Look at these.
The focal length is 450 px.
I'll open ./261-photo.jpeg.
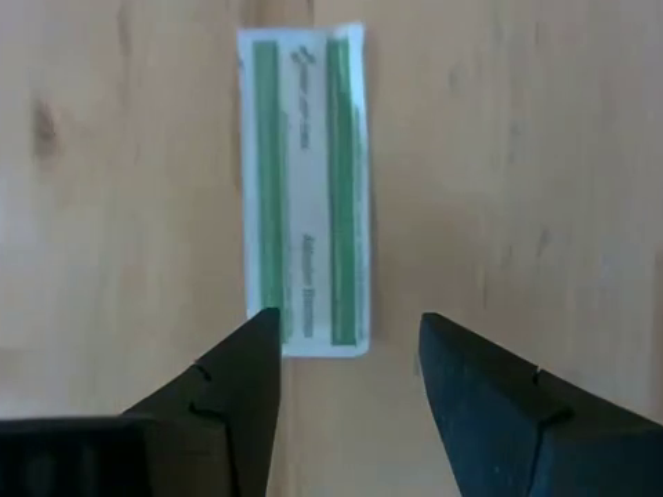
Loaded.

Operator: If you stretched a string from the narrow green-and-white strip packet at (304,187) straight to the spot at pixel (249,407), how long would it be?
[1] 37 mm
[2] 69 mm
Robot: [2] 69 mm
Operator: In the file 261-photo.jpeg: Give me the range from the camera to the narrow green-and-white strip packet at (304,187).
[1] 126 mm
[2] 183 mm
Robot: [1] 126 mm
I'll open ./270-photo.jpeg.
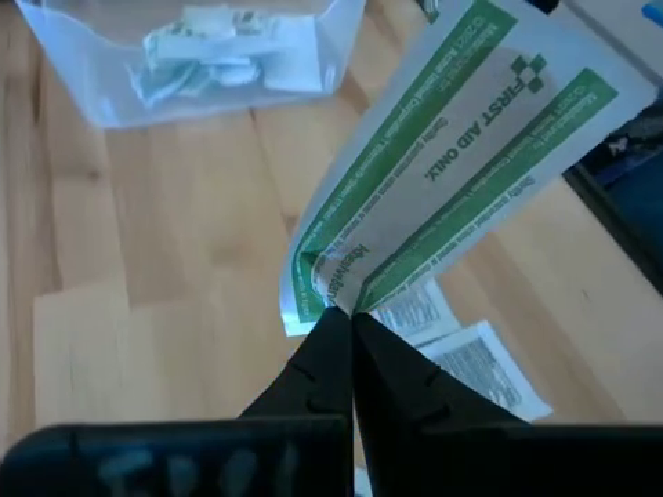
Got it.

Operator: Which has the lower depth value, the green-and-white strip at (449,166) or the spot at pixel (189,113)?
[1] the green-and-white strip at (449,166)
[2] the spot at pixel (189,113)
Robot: [1] the green-and-white strip at (449,166)
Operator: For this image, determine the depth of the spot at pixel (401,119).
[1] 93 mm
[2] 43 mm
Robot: [1] 93 mm
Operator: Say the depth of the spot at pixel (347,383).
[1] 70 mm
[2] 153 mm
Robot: [1] 70 mm
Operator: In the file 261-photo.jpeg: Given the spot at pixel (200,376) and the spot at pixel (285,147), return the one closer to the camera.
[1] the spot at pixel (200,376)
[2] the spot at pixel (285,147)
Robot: [1] the spot at pixel (200,376)
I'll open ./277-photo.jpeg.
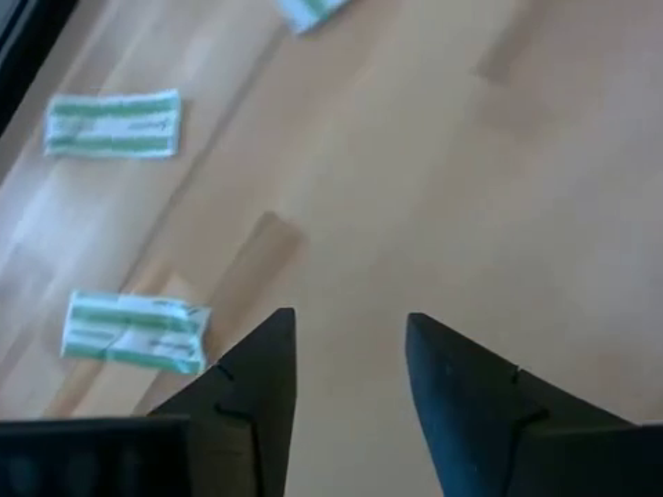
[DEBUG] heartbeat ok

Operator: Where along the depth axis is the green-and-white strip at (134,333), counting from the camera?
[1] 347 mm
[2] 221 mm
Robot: [2] 221 mm
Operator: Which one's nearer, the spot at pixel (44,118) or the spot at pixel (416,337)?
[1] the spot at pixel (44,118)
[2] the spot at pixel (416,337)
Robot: [2] the spot at pixel (416,337)
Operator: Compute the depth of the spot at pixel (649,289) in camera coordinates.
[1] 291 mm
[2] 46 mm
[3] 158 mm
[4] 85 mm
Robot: [3] 158 mm
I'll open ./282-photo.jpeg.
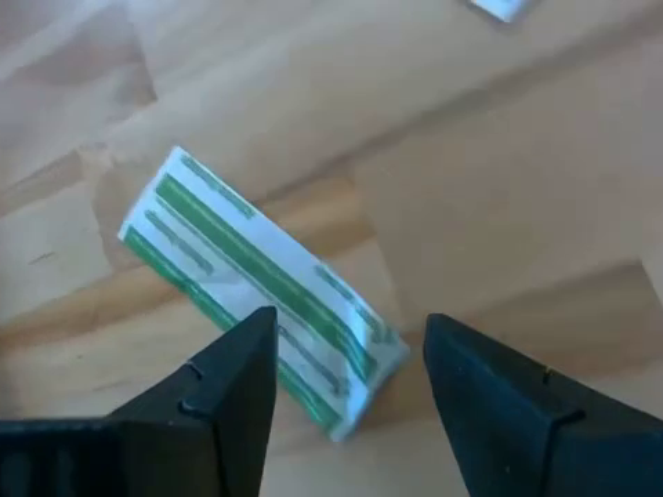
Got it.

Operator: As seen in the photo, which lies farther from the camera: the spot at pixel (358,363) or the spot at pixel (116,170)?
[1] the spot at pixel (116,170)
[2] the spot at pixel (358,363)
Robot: [1] the spot at pixel (116,170)
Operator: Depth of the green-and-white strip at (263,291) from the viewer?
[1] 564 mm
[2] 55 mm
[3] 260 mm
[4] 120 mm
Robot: [4] 120 mm
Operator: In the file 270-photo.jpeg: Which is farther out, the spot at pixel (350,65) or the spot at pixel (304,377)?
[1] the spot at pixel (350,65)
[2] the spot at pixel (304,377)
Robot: [1] the spot at pixel (350,65)
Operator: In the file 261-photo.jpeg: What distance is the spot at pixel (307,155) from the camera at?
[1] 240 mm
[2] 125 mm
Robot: [2] 125 mm
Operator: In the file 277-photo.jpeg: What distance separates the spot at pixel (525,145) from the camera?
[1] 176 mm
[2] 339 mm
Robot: [1] 176 mm
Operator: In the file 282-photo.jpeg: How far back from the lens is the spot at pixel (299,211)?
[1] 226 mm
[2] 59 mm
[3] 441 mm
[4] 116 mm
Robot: [4] 116 mm
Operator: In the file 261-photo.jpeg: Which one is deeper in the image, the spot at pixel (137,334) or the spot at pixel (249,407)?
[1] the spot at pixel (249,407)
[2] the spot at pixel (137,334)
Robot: [2] the spot at pixel (137,334)
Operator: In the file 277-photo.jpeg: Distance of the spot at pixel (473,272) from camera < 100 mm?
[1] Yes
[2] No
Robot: [2] No
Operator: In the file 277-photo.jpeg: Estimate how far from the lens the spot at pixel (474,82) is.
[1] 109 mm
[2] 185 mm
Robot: [2] 185 mm
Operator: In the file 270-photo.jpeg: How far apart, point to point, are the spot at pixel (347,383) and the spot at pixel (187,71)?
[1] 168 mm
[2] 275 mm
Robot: [2] 275 mm
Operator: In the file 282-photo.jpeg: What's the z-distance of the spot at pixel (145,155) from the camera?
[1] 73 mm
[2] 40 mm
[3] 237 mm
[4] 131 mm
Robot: [4] 131 mm
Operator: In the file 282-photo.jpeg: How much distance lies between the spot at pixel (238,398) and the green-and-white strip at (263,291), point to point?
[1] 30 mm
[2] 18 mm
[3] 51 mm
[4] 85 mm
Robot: [3] 51 mm
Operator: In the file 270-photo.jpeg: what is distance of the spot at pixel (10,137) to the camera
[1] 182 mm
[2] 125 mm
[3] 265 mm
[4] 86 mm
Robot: [3] 265 mm
